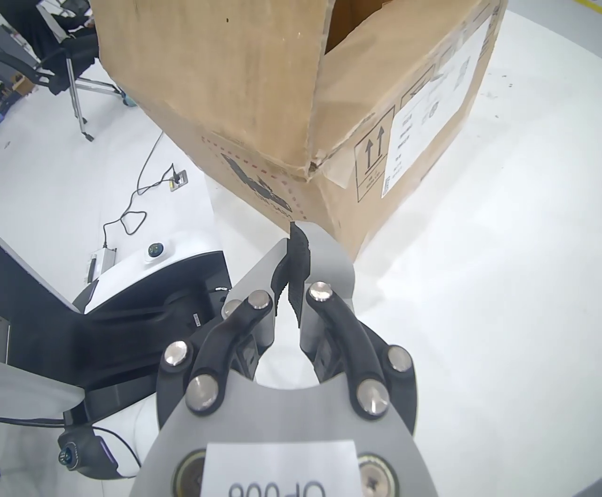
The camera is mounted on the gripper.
Q1. The white tabletop at [494, 281] and the spot at pixel [55, 180]: which of them is farther from the lens?
A1. the spot at pixel [55, 180]

Q2. In terms of distance to the camera, which is greater: the spot at pixel [233, 327] or the spot at pixel [531, 278]?
A2. the spot at pixel [531, 278]

Q3. I need to know which of the spot at pixel [136, 196] and the spot at pixel [381, 320] is farther from the camera.
A3. the spot at pixel [136, 196]

Q4. Camera distance of the spot at pixel [269, 274]?
A4. 10.2 centimetres

